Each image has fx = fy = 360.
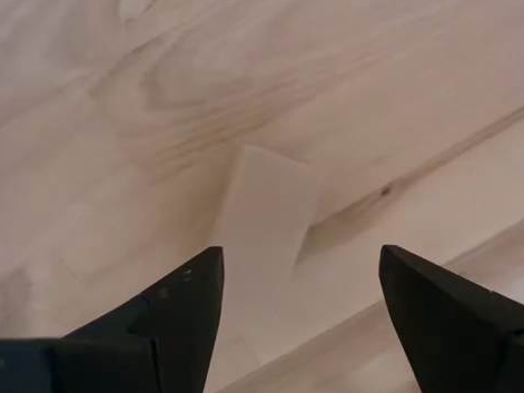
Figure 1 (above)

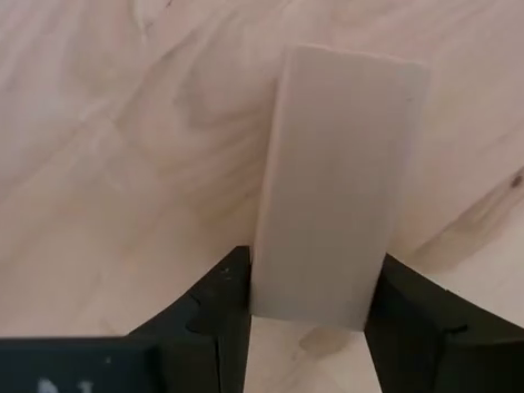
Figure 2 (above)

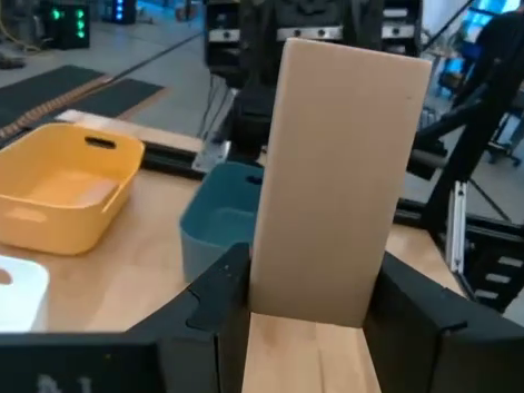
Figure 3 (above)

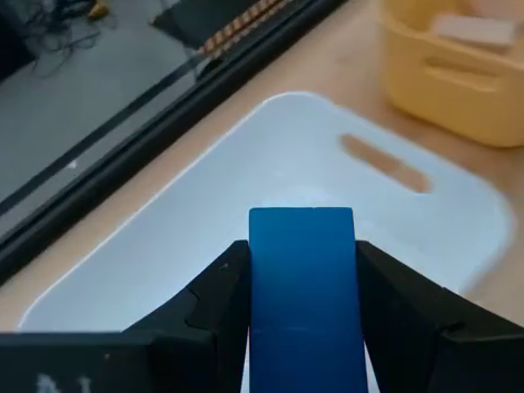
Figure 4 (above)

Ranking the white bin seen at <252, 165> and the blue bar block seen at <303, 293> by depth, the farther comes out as the white bin.
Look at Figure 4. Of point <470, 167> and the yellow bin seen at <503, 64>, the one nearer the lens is the yellow bin seen at <503, 64>.
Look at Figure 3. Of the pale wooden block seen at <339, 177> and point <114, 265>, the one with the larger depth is point <114, 265>.
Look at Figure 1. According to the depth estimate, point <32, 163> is 14 cm from the camera.
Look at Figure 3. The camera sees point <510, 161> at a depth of 395 cm.
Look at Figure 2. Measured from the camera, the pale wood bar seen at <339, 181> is 8 cm away.
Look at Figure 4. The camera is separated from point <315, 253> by 9 cm.
